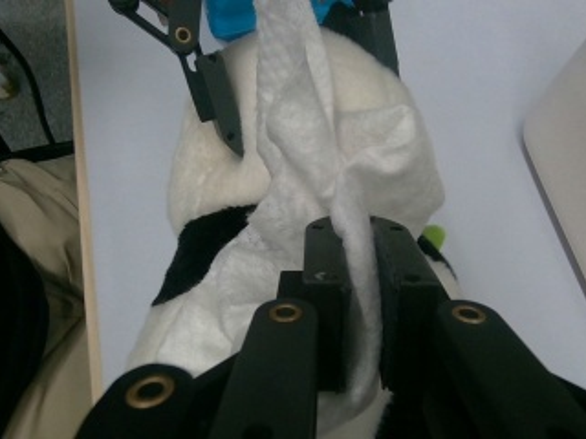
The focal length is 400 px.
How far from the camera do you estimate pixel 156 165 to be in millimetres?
289

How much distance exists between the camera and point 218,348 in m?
0.103

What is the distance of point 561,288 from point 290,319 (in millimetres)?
261

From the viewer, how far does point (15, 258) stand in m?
0.350

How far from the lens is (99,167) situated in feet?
0.952

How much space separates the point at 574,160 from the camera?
0.804 feet

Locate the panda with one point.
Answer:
(200, 192)

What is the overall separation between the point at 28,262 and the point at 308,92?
1.138ft

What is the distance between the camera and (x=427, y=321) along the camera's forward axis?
0.075 meters

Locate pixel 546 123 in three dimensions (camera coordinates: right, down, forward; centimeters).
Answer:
(17.6, -6.7, 26.6)

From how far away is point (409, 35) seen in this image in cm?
34.4

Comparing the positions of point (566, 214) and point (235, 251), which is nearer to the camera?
point (235, 251)

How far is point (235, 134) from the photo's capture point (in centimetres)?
15.3

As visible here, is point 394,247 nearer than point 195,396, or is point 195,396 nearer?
point 195,396

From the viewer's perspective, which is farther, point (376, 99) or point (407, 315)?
point (376, 99)

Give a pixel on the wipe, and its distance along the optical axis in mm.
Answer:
[308, 136], 118 mm

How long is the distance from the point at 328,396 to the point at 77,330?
0.368 m

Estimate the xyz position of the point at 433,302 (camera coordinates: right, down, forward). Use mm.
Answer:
(27, 16, 75)

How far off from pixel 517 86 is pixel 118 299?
0.346 metres
